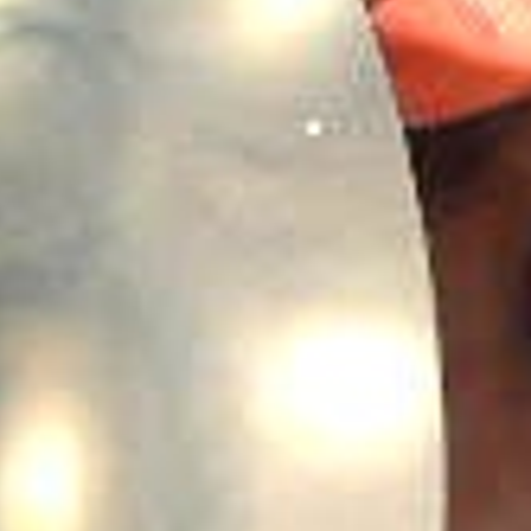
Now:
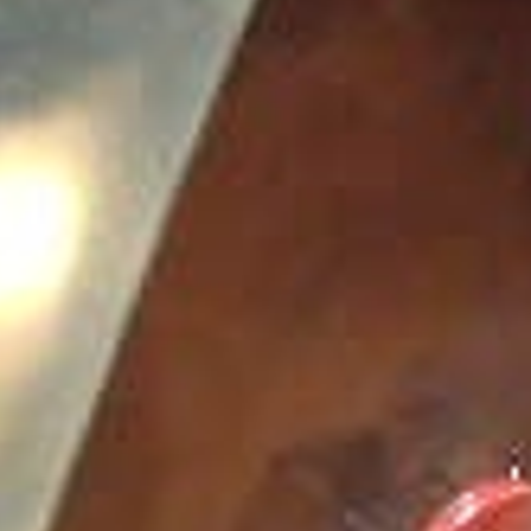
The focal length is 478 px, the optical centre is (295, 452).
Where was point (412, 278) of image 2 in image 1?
hidden
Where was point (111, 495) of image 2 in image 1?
out of view
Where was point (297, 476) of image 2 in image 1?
out of view
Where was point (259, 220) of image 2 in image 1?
hidden
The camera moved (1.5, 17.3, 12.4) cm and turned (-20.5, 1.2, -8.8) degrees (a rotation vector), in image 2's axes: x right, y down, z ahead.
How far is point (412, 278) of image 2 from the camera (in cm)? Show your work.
In image 1: hidden, so can't triangulate
Depth ≈ 110.9 cm
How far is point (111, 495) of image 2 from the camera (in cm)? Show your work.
In image 1: out of view, so can't triangulate
Depth ≈ 101.9 cm
